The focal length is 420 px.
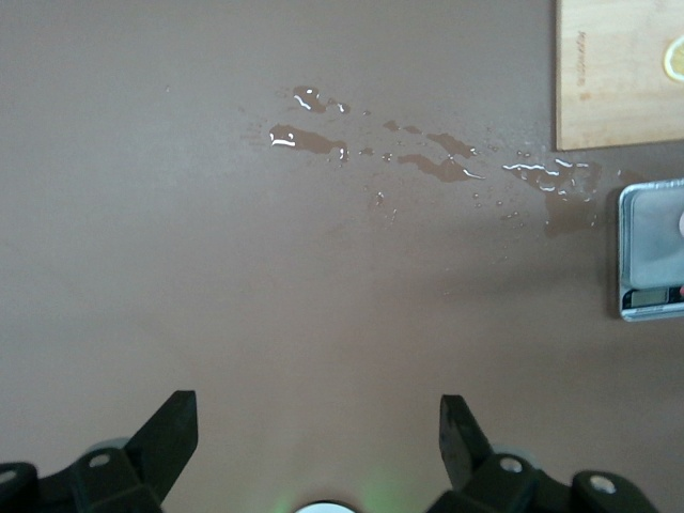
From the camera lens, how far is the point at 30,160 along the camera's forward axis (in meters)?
0.60

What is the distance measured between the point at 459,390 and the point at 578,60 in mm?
513

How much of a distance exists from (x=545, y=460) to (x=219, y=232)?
650mm

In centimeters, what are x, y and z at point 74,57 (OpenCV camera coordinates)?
(-37.7, -28.4, 57.1)

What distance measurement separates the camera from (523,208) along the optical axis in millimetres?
610

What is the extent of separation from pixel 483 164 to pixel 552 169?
10.1cm

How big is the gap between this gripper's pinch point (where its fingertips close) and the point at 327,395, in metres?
0.53

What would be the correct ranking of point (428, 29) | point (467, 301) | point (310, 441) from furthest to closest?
point (310, 441) → point (467, 301) → point (428, 29)

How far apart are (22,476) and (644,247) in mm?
701

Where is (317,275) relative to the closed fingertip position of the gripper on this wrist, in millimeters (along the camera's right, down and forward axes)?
(-31, -41, 467)

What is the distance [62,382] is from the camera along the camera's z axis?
666mm

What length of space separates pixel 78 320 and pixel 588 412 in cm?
83.3

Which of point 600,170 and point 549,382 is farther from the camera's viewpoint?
point 549,382

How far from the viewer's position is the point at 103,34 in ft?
1.86

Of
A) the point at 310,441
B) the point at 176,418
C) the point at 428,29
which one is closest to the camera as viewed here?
the point at 176,418

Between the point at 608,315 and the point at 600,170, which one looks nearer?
the point at 600,170

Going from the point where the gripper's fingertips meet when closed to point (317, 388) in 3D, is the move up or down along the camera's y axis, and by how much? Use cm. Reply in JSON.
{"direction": "down", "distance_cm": 14.3}

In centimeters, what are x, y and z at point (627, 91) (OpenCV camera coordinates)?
(38.8, -23.3, 56.4)

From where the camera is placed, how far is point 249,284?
2.081 ft

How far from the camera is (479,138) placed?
0.59 metres

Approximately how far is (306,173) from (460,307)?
0.31m

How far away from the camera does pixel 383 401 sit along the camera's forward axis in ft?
2.20

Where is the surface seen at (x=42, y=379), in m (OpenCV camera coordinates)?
(-0.491, 0.193, 0.665)

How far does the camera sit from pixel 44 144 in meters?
0.59

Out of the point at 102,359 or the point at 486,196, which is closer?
the point at 486,196

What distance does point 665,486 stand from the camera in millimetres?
699

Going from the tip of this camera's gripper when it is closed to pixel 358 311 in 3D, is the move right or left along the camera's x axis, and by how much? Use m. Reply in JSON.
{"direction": "right", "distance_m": 0.031}
